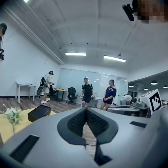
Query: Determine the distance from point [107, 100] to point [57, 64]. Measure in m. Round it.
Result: 4.55 meters
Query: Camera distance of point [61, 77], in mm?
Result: 4072 millimeters
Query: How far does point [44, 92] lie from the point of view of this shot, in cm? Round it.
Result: 310 centimeters
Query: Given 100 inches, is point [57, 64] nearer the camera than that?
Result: No
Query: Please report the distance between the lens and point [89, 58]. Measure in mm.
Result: 3935 millimeters
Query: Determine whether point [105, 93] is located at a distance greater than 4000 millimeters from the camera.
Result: No
